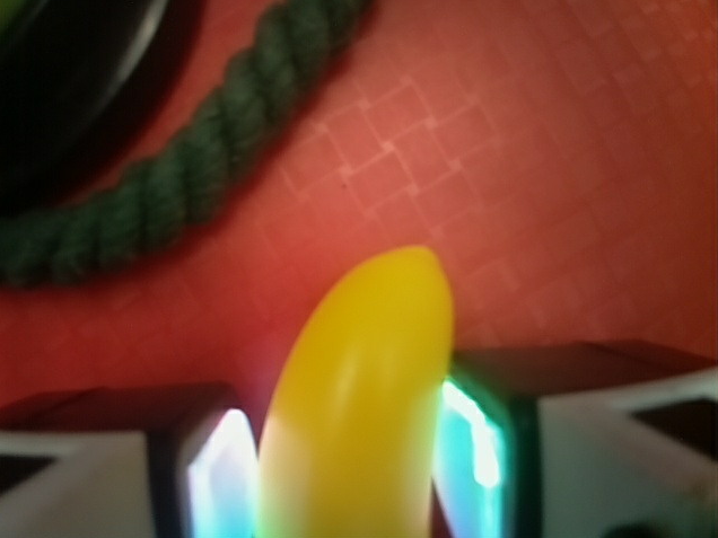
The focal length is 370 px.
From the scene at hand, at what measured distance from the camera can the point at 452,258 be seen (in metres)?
0.064

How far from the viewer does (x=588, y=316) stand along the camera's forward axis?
2.57 inches

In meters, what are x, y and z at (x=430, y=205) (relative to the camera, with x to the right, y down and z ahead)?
(0.012, -0.011, 0.063)

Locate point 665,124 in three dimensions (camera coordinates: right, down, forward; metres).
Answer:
(0.056, -0.026, 0.065)

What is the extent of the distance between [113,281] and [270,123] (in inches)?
1.50

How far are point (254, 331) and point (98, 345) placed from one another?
28 millimetres

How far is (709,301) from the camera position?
0.066 meters

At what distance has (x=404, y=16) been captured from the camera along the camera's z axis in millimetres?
62

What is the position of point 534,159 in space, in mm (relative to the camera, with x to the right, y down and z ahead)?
(30, -19, 64)

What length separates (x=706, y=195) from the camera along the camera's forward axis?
6.6 centimetres

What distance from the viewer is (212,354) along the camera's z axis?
0.062 meters

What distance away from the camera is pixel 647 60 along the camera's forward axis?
6.5 centimetres

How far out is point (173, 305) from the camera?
6.1 cm

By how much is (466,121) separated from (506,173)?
0.011m

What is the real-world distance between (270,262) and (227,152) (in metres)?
0.019

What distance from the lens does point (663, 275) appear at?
6.6 cm
